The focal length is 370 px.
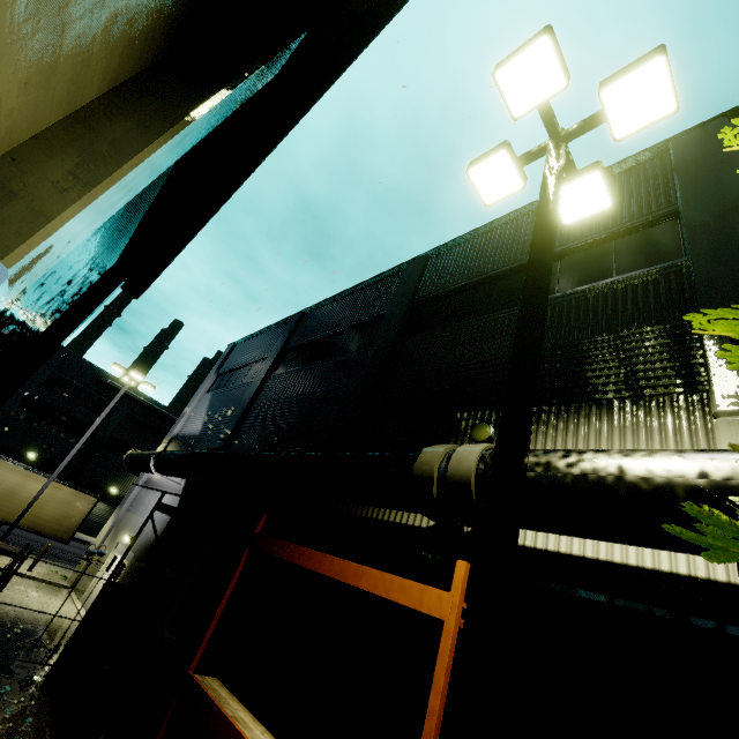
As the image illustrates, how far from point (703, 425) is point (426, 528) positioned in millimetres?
4546

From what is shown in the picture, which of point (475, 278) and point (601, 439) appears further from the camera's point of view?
point (475, 278)

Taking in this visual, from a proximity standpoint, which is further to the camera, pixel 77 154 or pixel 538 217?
pixel 538 217

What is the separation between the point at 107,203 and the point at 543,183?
15.2 feet

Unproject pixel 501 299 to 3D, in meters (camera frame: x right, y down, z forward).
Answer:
(3.48, -1.84, 9.72)

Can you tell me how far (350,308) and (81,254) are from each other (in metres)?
9.94

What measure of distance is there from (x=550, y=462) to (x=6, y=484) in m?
26.9

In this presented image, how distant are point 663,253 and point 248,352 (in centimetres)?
1948

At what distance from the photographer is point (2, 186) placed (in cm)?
252

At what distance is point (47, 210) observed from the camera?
267 cm

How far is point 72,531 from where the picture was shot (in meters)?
21.3

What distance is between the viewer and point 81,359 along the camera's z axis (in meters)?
39.9

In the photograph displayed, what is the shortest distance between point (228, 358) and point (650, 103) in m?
23.6

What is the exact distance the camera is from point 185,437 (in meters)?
20.0

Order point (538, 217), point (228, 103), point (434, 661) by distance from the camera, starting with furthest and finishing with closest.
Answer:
point (434, 661) → point (228, 103) → point (538, 217)

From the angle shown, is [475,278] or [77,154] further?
[475,278]

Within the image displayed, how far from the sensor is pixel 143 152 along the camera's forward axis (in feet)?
10.5

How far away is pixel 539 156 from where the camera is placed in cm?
517

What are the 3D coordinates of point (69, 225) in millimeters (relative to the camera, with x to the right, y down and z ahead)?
(-2347, -1126, 2895)

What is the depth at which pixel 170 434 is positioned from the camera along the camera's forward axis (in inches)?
845

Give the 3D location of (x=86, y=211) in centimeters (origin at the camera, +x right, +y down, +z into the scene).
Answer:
(-228, -127, 297)

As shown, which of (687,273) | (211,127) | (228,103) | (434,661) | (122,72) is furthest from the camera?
(687,273)

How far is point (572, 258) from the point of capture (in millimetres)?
8922
